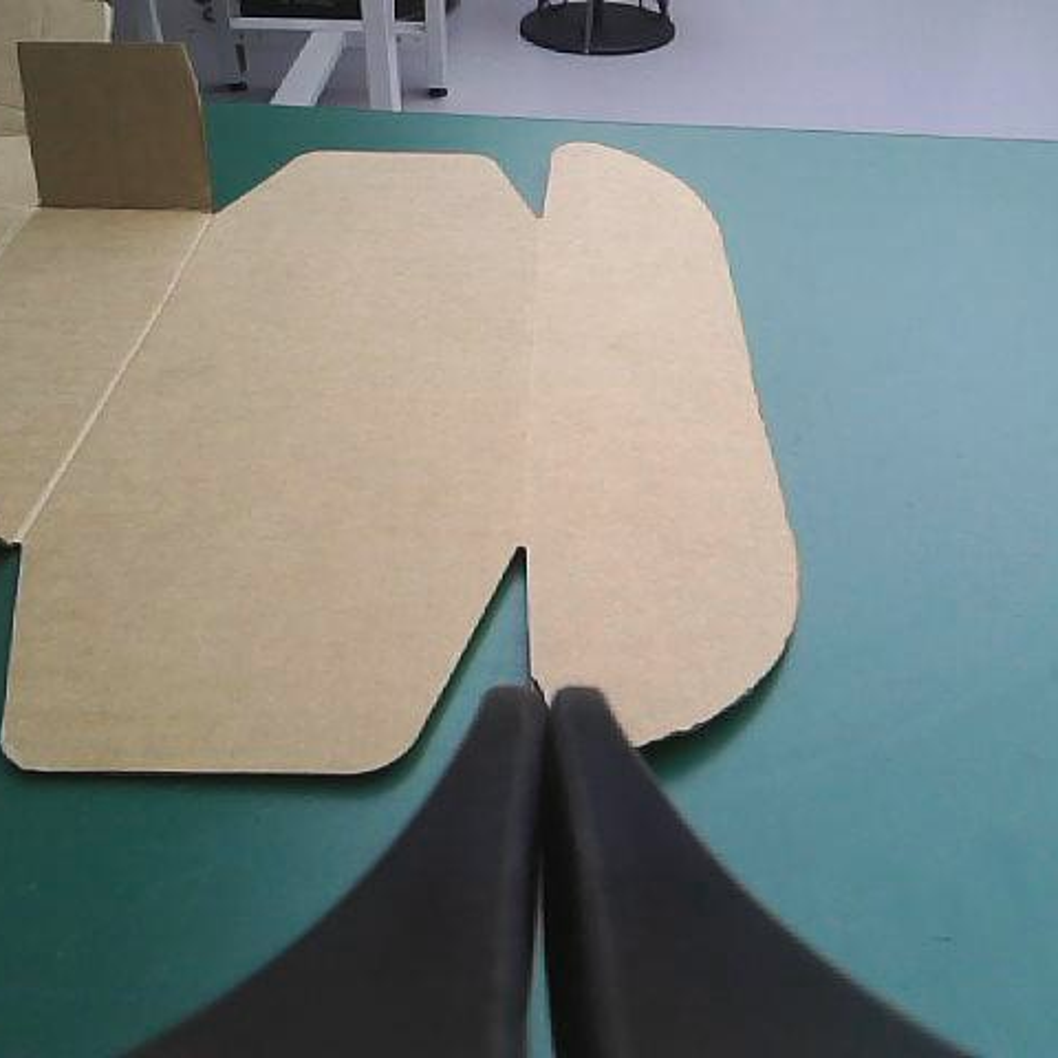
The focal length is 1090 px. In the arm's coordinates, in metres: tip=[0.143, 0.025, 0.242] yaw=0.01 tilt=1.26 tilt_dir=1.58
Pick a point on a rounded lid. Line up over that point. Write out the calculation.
Rounded lid: at (380, 419)
Going straight down, the gripper lands: below the picture
Offset right in the picture ≈ -0.064 m
Offset up in the picture ≈ 0.290 m
Picture right, in the arm's axes = (cos(yaw), sin(yaw)) = (cos(0.01), sin(0.01)) = (1.000, 0.010)
Picture up, in the arm's axes = (-sin(yaw), cos(yaw)) = (-0.010, 1.000)
Move = offset right * picture right + offset up * picture up = -0.064 * (1.000, 0.010) + 0.290 * (-0.010, 1.000) = (-0.067, 0.289) m
New position = tip + move = (0.143, 0.025) + (-0.067, 0.289) = (0.076, 0.314) m
Distance to move = sqrt((-0.067)^2 + 0.289^2) = 0.297 m
Lined up before the move (within 0.02 m)? 0.297 >= 0.02, so no
